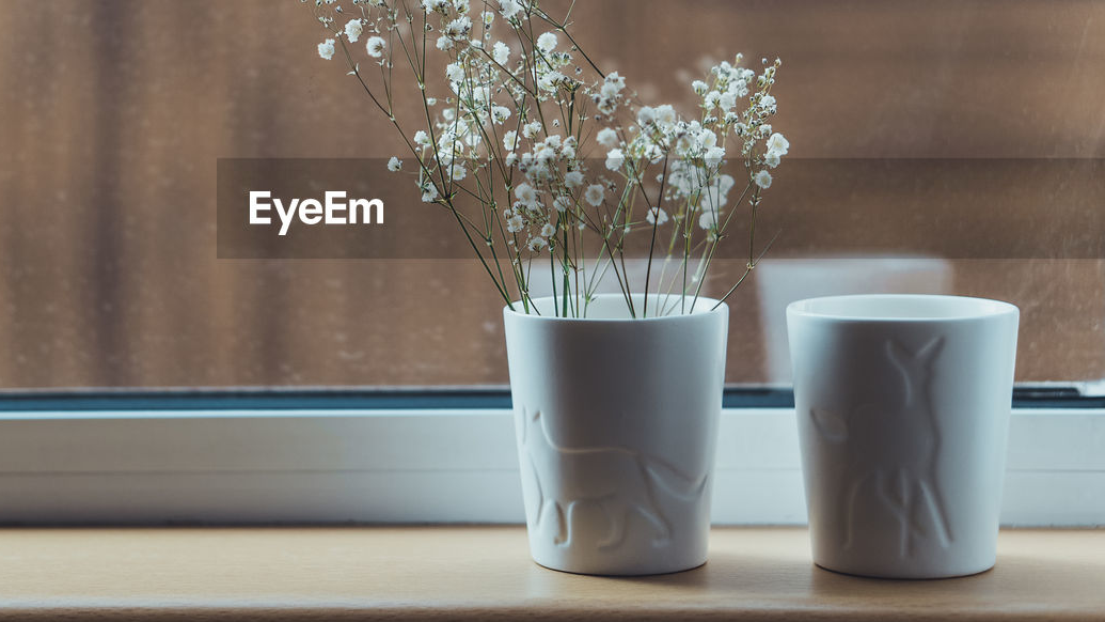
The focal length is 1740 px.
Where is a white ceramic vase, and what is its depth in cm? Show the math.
Pixel: (617, 434)
Edges: (612, 294), (620, 574)
Apparent size = sqrt((620 - 612)**2 + (574 - 294)**2) = 280 px
Actual size ~ 9.5 cm
Depth = focal length * actual size / apparent size = 1740 * 9.5 / 280 = 59.0 cm
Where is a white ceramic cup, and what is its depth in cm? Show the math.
Pixel: (901, 429)
Edges: (899, 294), (908, 576)
Apparent size = sqrt((908 - 899)**2 + (576 - 294)**2) = 282 px
Actual size ~ 9.5 cm
Depth = focal length * actual size / apparent size = 1740 * 9.5 / 282 = 58.6 cm
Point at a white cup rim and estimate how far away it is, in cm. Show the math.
Pixel: (899, 307)
Edges: (787, 307), (1016, 307)
Apparent size = 1016 - 787 = 229 px
Actual size ~ 8.3 cm
Depth = focal length * actual size / apparent size = 1740 * 8.3 / 229 = 63.1 cm
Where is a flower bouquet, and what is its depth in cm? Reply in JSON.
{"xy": [567, 215], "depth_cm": 60.3}
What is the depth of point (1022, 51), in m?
0.665
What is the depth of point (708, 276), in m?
0.663
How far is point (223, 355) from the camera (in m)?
0.679
